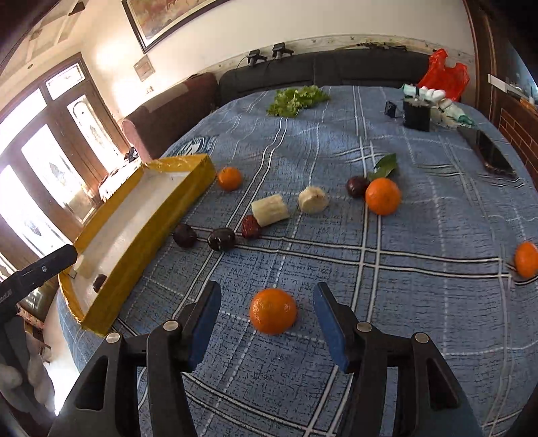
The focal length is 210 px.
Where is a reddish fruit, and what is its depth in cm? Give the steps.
Location: (250, 226)
Opposite edges: (251, 214), (251, 238)
Apparent size = 238 − 214 = 24 px
Actual size ≈ 2.6 cm
Distance from the camera = focal length × actual size / apparent size = 210 × 2.6 / 24 = 22.8 cm
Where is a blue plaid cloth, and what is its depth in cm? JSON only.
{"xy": [420, 208], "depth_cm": 17.4}
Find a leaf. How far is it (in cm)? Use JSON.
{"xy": [385, 165], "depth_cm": 20.7}
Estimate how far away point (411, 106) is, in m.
0.239
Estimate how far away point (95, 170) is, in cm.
218.3
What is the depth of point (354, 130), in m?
0.298
